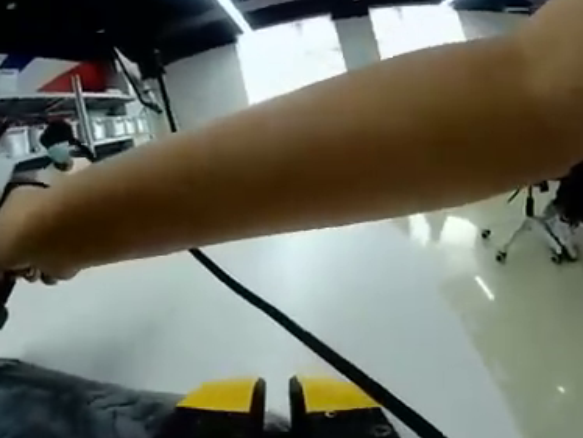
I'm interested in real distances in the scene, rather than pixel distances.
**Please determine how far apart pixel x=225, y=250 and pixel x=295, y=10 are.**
510.3 cm

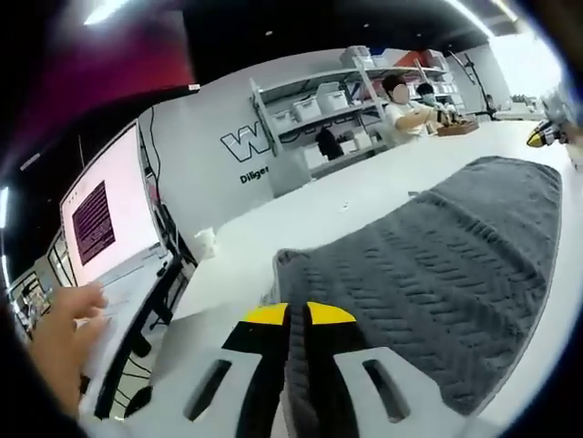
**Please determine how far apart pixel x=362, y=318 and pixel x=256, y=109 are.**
283.6 cm

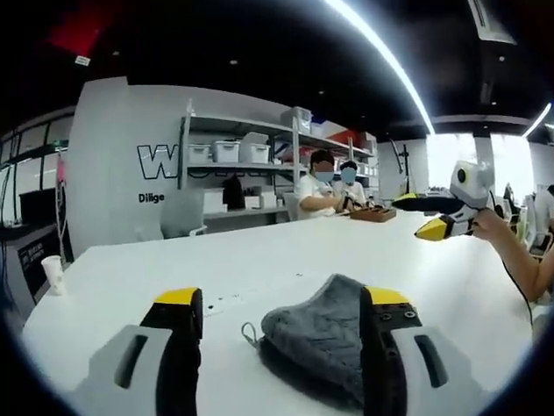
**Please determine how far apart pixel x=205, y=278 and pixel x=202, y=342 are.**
19.9 cm

